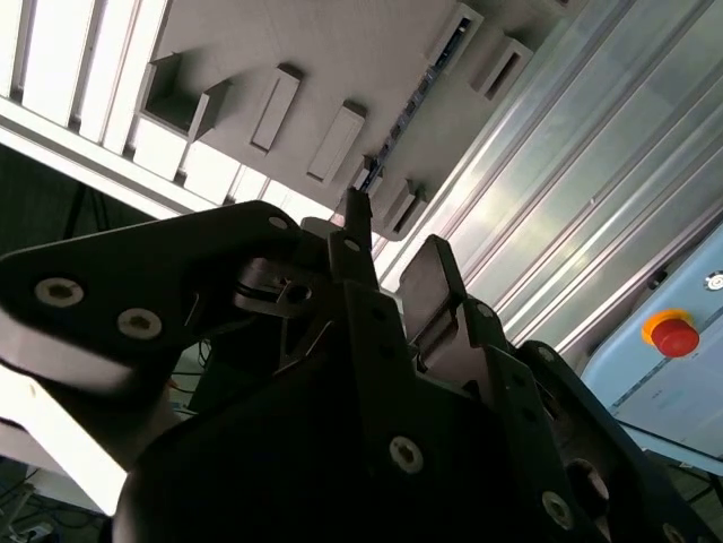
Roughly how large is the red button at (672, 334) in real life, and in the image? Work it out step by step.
Real span ~ 2.8 cm
Opposite edges: (661, 323), (689, 352)
Span in pixels = sqrt((689 - 661)**2 + (352 - 323)**2) = 40 px
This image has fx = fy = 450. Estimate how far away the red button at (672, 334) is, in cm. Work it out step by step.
Distance from the camera = focal length * real span / span in pixels = 450 * 2.8 / 40 = 31.5 cm
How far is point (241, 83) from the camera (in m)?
0.293
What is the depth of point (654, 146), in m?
0.310
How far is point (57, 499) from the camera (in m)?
1.850
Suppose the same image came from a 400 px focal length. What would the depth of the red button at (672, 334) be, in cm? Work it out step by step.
Distance from the camera = focal length * real span / span in pixels = 400 * 2.8 / 40 = 28.0 cm
